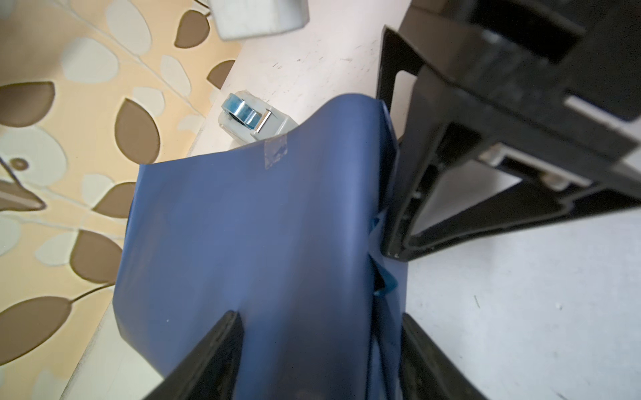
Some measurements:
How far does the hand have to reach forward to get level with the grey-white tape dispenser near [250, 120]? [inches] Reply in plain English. Around 8.4 inches to go.
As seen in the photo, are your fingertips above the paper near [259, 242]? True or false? False.
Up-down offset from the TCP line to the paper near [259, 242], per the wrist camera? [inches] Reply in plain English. Just 0.7 inches up.
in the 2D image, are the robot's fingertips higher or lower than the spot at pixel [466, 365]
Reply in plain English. The robot's fingertips are higher in the 2D image.
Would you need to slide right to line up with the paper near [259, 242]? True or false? false
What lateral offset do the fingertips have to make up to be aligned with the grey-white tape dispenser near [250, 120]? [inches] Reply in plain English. Maybe 3.2 inches to the left.
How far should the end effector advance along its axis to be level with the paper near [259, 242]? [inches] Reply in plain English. Approximately 1.2 inches.
